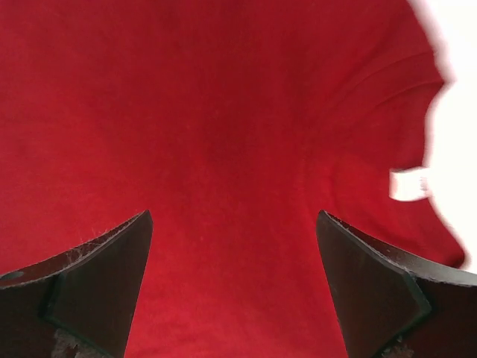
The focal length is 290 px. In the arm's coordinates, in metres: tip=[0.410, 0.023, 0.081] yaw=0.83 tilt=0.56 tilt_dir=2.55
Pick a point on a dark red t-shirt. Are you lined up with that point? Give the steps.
Dark red t-shirt: at (234, 118)
Spot straight below the gripper: (243, 176)
Error right in the image ~ -0.006 m
Error up in the image ~ 0.043 m
Image right, in the arm's axes = (cos(yaw), sin(yaw)) = (cos(0.83), sin(0.83)) = (0.675, 0.738)
Image up, in the arm's axes = (-sin(yaw), cos(yaw)) = (-0.738, 0.675)
Move = error right * image right + error up * image up = -0.006 * (0.675, 0.738) + 0.043 * (-0.738, 0.675) = (-0.036, 0.025) m
Target = tip + move = (0.410, 0.023) + (-0.036, 0.025) = (0.374, 0.048) m
Distance to move = sqrt((-0.036)**2 + 0.025**2) = 0.044 m
Lined up (within 0.02 m)? 0.044 >= 0.02, so no
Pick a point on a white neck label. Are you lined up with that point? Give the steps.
White neck label: at (408, 184)
Spot straight below the gripper: (243, 176)
Error right in the image ~ 0.118 m
Error up in the image ~ -0.002 m
Image right, in the arm's axes = (cos(yaw), sin(yaw)) = (cos(0.83), sin(0.83)) = (0.675, 0.738)
Image up, in the arm's axes = (-sin(yaw), cos(yaw)) = (-0.738, 0.675)
Move = error right * image right + error up * image up = 0.118 * (0.675, 0.738) + (-0.002) * (-0.738, 0.675) = (0.081, 0.086) m
Target = tip + move = (0.410, 0.023) + (0.081, 0.086) = (0.491, 0.109) m
Distance to move = sqrt(0.081**2 + 0.086**2) = 0.118 m
Lined up (within 0.02 m)? 0.118 >= 0.02, so no
